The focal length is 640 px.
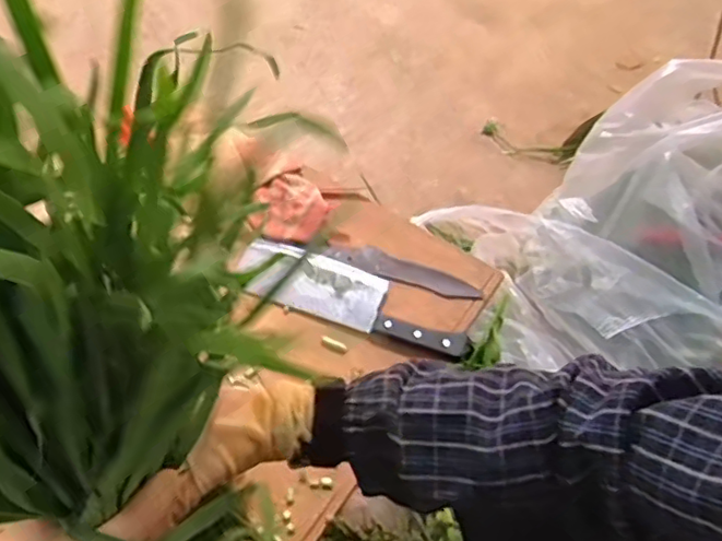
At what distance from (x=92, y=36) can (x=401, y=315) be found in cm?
135.5

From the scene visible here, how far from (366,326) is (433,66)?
3.330ft

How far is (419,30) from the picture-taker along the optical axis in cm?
152.7

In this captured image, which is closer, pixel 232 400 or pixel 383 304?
pixel 232 400

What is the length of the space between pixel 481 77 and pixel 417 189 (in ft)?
1.331

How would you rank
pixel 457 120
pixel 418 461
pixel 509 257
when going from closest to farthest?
1. pixel 418 461
2. pixel 509 257
3. pixel 457 120

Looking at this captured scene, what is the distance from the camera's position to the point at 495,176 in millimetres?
1325

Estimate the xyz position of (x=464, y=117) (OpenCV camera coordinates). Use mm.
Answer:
(222, -328, 1354)

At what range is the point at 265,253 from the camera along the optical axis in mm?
731

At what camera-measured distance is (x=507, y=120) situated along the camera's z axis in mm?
1493

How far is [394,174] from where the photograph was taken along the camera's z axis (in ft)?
4.358

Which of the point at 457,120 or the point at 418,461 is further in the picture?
the point at 457,120

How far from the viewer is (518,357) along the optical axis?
0.926 meters

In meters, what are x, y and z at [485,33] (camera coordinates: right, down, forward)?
(0.309, -0.589, 1.562)

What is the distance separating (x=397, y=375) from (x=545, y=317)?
0.570 m

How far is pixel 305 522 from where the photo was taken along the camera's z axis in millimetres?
578

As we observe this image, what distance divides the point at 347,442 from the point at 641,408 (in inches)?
7.28

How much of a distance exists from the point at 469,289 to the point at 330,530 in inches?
15.33

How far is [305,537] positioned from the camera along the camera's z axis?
0.571 meters

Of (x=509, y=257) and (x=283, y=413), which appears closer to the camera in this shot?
(x=283, y=413)

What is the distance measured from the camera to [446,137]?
1370mm

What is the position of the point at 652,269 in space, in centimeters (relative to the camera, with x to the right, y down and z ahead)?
(41.2, -0.3, 91.3)

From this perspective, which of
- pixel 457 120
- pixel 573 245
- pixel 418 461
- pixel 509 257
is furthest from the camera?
pixel 457 120
